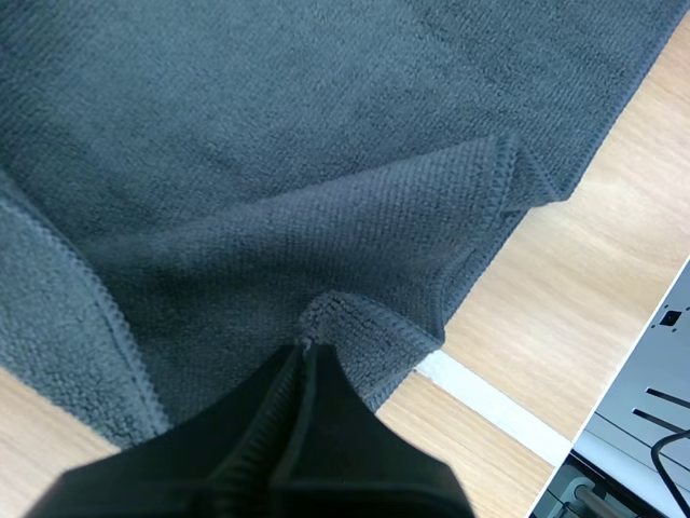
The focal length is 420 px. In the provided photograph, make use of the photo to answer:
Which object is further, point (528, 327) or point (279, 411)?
point (528, 327)

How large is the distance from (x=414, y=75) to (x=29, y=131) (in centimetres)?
13.8

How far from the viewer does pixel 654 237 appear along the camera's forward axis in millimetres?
171

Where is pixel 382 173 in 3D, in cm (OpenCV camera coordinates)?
(1.0, -2.7, 13.5)

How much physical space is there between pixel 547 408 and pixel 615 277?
0.196 ft

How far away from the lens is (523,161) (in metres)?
0.149

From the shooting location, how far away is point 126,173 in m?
0.146

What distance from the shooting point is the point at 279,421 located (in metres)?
0.079

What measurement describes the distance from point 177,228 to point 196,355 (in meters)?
0.044

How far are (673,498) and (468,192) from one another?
694mm

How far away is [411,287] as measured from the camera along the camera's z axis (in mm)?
144

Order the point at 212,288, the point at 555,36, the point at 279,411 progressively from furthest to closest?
the point at 555,36, the point at 212,288, the point at 279,411

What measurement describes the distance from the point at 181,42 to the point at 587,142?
6.23 inches

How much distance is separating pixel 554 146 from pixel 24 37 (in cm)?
19.6

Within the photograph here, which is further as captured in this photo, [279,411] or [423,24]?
[423,24]

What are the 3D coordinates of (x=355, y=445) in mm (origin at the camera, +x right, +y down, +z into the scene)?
(0, 28, 63)

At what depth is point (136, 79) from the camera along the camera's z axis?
0.149 metres

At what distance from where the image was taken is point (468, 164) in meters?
0.130

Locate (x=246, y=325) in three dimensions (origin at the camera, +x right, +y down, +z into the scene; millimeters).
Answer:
(-36, 24, 144)

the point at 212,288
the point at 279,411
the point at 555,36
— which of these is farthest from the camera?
the point at 555,36

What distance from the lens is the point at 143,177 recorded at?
147mm

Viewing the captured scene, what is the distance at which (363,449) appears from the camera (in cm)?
6.2
